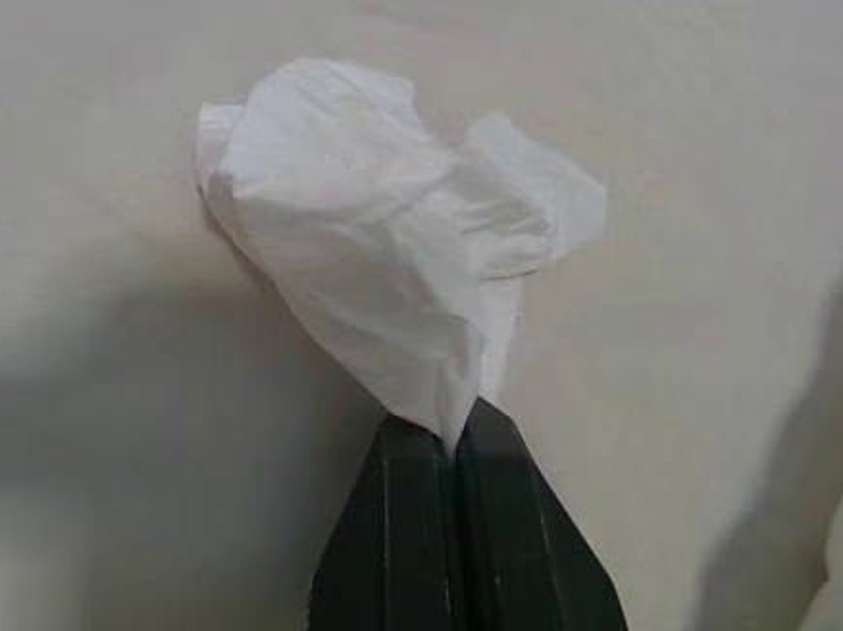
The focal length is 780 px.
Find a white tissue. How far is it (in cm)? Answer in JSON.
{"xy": [397, 241], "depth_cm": 9.5}
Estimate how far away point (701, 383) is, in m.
0.105
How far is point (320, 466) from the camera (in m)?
0.095
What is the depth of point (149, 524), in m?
0.086
